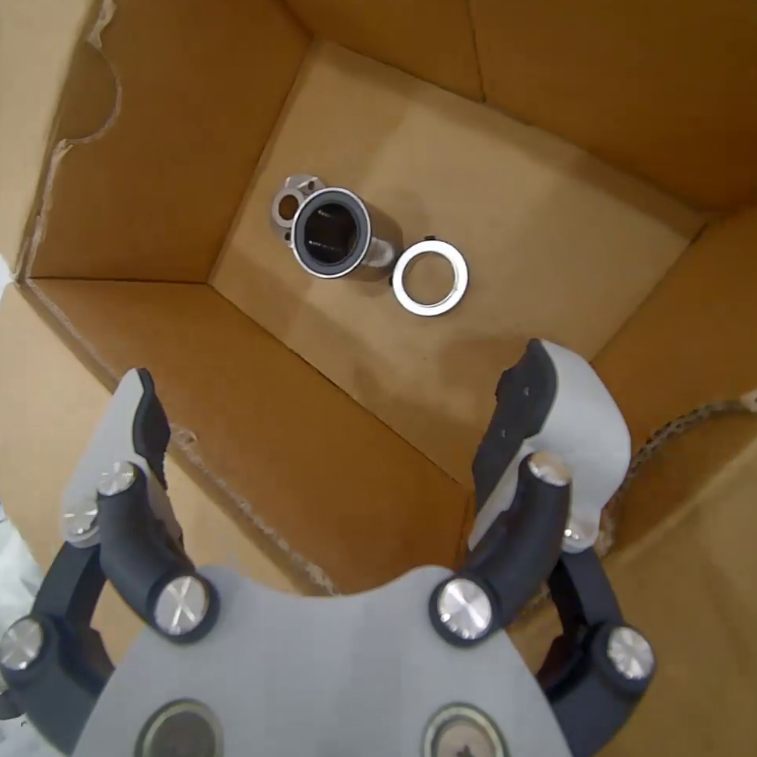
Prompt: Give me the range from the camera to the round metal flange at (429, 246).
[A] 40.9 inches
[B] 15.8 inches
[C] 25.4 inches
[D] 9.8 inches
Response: D

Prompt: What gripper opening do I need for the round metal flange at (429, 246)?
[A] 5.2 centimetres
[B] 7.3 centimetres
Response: A

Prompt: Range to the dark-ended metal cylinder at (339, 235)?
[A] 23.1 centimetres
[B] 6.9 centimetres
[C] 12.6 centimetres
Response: A

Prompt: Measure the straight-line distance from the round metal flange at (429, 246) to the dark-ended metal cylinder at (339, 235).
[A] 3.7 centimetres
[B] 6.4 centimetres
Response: B

